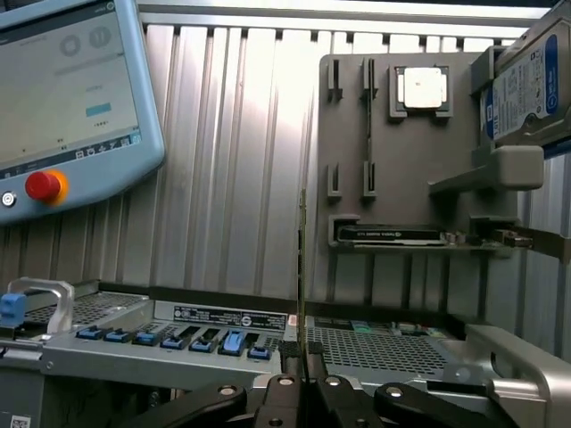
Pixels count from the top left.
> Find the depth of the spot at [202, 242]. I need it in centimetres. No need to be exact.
39 cm
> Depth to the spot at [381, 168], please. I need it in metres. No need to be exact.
0.37 m
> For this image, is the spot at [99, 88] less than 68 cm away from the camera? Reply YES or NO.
YES
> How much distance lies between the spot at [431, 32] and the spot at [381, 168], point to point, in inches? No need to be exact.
6 in
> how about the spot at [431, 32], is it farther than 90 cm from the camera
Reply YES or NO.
NO
